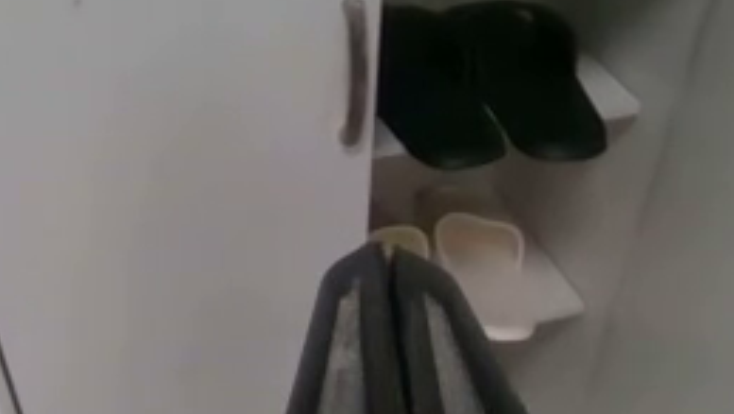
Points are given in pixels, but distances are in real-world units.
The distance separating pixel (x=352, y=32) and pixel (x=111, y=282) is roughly 19.8 cm.
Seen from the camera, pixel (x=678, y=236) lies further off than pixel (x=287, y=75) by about 19.2 cm.
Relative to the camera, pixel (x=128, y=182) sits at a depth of 50.2 cm.
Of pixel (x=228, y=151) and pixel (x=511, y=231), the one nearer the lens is pixel (x=228, y=151).
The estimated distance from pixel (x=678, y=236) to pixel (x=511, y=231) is 18.7 cm.
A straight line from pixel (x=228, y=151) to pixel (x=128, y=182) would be 5.6 cm long.
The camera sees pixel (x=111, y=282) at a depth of 53.5 cm.
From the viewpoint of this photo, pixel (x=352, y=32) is 49.8 cm away.
